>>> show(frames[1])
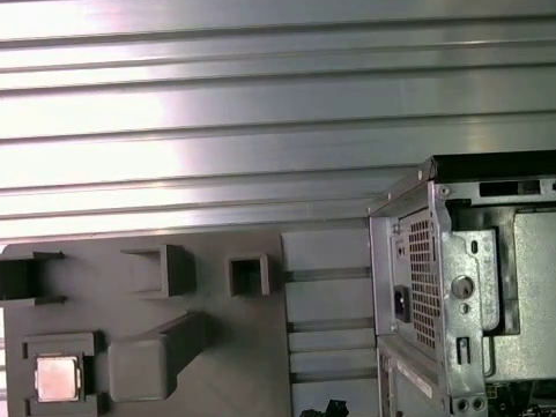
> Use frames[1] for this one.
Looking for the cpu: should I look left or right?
left
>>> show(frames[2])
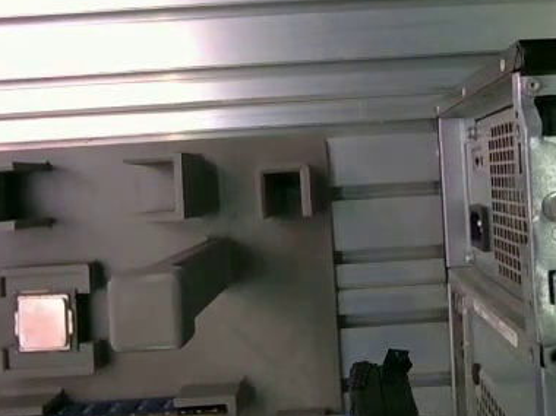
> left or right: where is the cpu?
left
